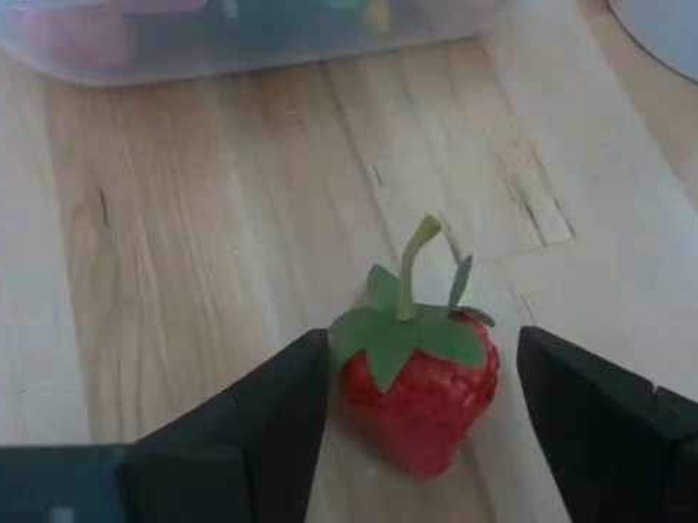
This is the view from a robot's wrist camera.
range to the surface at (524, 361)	10.0 cm
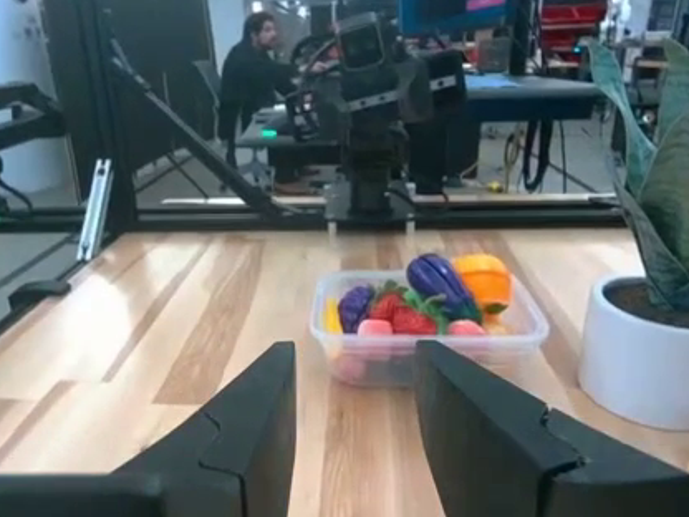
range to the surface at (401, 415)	38.6 cm
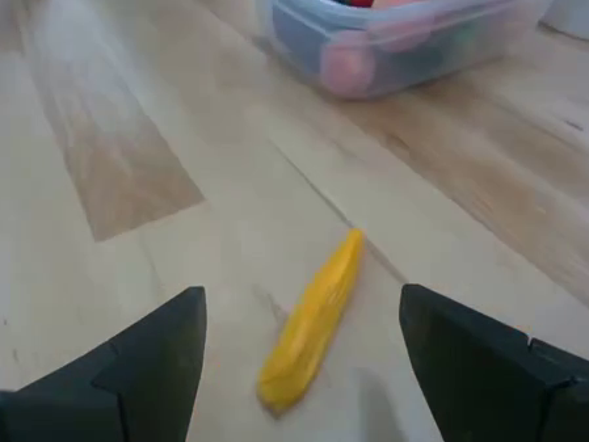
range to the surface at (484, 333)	7.8 cm
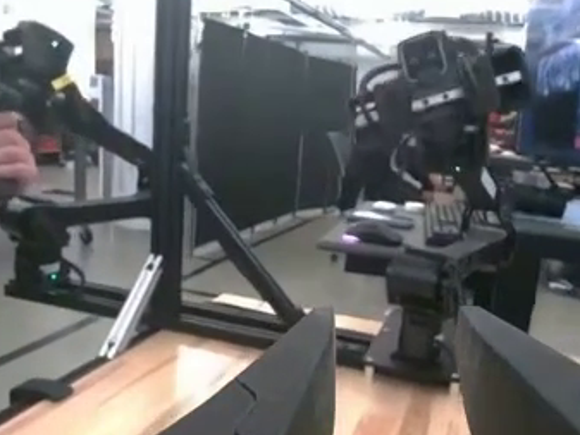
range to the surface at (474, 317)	9.7 cm
